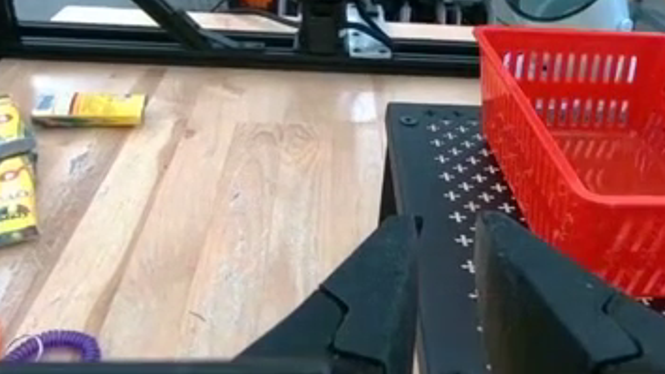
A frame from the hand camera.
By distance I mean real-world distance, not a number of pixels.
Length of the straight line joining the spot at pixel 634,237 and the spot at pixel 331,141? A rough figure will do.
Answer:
41cm
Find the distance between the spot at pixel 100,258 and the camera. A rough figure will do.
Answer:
44cm
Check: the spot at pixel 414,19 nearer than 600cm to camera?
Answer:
yes
